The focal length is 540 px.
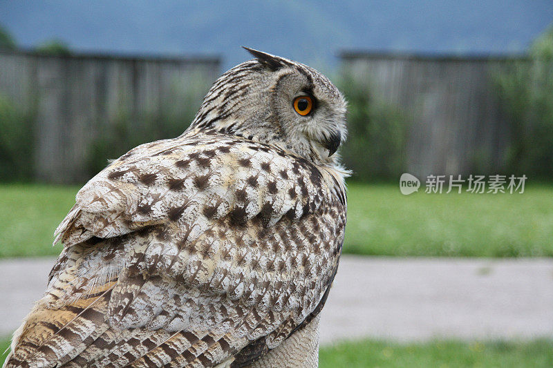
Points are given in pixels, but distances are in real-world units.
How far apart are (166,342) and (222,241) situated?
1.41 ft

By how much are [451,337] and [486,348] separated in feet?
1.13

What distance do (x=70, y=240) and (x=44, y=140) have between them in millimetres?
13143

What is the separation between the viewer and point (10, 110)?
44.3 ft

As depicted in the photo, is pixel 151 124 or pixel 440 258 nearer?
pixel 440 258

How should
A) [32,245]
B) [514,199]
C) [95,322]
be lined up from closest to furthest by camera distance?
[95,322] < [32,245] < [514,199]

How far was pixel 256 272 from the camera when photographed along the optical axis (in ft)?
7.11

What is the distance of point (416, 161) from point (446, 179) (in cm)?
93

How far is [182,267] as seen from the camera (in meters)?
2.01

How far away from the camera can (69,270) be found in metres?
2.05

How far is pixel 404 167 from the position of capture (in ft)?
46.8

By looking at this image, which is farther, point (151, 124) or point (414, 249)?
point (151, 124)

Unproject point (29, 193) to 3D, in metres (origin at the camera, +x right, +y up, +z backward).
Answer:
(-5.66, -0.22, -12.27)

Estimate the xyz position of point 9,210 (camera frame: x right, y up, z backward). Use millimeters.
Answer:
(-5144, -519, -10312)

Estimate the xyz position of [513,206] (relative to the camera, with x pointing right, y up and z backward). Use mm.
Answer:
(4988, -479, -11250)

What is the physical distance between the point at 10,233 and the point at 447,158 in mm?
10707

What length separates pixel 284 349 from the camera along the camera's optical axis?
240cm

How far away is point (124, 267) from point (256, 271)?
1.71 feet

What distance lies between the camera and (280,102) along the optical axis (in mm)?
2564

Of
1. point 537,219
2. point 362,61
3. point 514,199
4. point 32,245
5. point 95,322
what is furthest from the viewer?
point 362,61

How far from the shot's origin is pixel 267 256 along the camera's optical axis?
2195 millimetres

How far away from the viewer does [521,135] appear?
1407 centimetres

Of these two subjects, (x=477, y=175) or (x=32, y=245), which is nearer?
(x=32, y=245)
